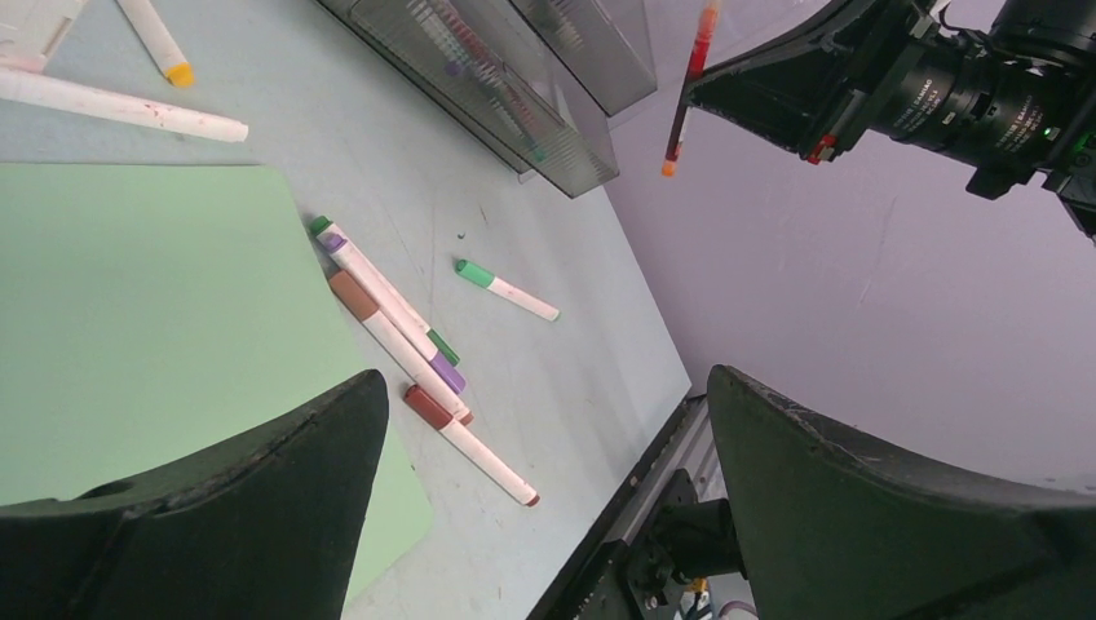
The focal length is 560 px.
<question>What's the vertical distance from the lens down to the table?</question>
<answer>24.4 centimetres</answer>
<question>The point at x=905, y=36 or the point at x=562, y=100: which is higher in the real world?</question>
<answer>the point at x=905, y=36</answer>
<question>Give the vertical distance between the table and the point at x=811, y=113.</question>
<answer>25.4 centimetres</answer>
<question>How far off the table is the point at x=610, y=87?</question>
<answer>12.7 centimetres</answer>
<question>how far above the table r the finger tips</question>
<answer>16.5 centimetres</answer>
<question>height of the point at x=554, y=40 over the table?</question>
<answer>11.6 centimetres</answer>
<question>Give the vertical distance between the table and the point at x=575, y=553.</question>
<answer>0.0 centimetres</answer>
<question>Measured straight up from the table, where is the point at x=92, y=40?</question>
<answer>0.0 centimetres</answer>
